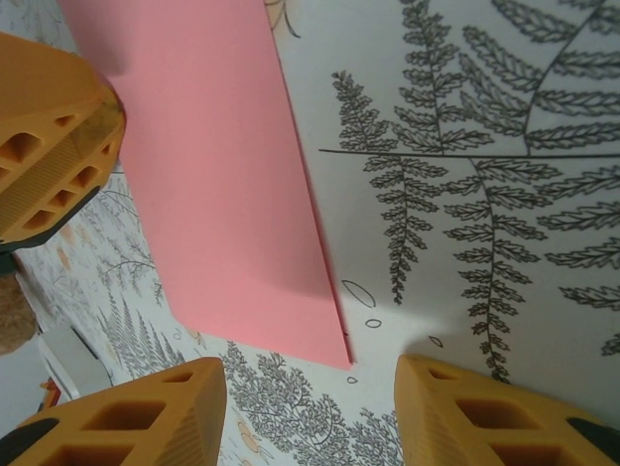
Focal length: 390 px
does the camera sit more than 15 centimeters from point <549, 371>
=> no
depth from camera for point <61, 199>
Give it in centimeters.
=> 14.7 centimeters
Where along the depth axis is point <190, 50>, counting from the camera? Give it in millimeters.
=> 101 millimeters
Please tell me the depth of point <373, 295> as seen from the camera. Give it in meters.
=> 0.091 meters
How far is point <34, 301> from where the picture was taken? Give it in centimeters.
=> 51.1 centimeters
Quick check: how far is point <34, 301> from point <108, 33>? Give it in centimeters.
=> 51.3 centimeters
